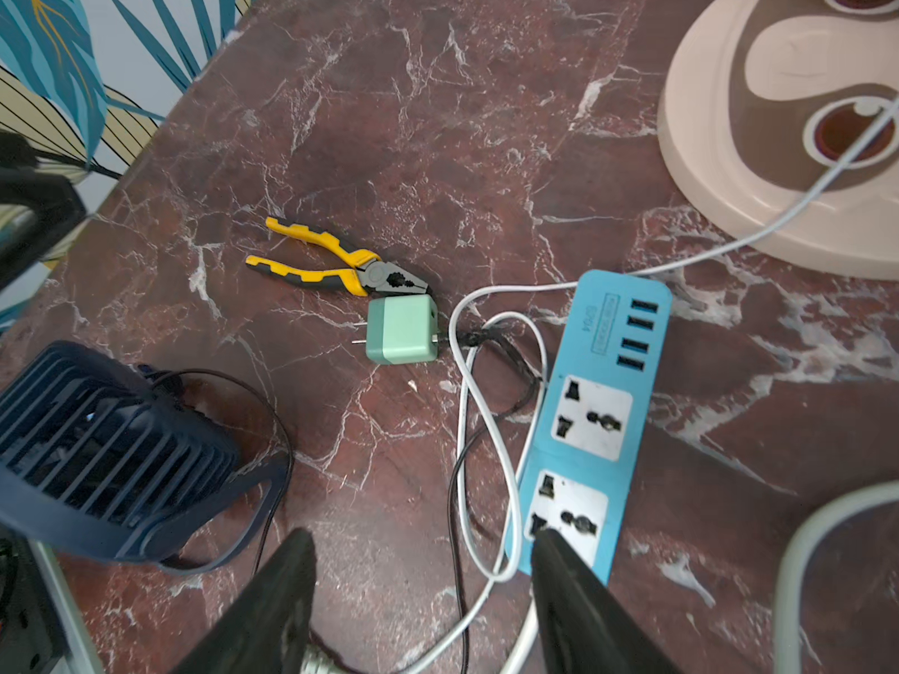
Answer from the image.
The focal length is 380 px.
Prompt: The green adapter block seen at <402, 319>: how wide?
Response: Roughly 5.0 cm.

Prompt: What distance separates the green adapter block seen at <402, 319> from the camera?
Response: Roughly 25.9 cm.

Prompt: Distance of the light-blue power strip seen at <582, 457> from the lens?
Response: Roughly 19.7 cm.

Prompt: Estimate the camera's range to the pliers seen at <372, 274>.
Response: Roughly 29.0 cm.

